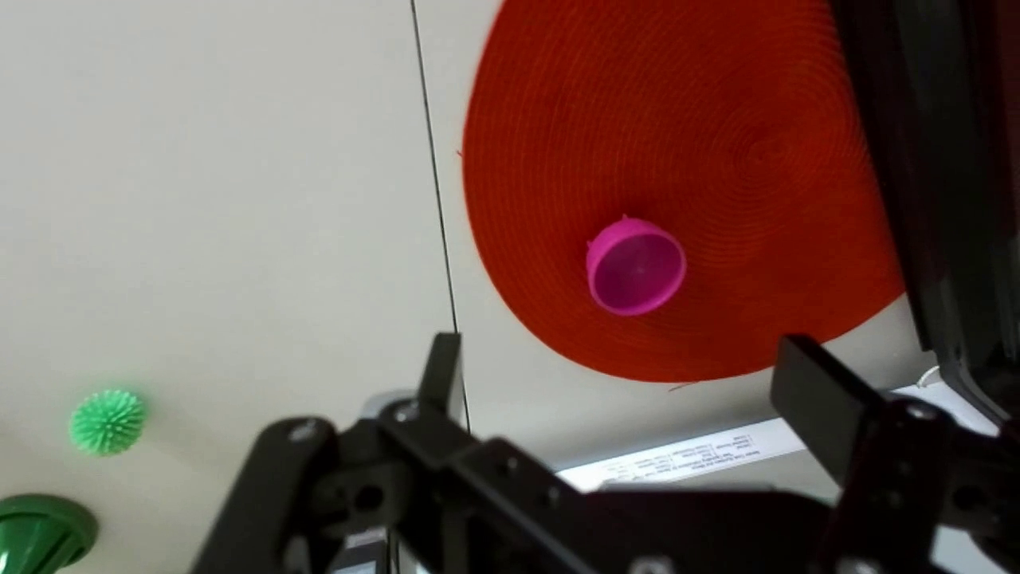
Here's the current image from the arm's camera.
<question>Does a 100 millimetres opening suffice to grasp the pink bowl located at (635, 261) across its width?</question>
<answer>yep</answer>
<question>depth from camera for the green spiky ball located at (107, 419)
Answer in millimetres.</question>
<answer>~348 millimetres</answer>
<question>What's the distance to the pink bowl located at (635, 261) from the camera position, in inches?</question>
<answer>~14.2 inches</answer>
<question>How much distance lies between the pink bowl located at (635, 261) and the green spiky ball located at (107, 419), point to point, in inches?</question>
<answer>~13.0 inches</answer>
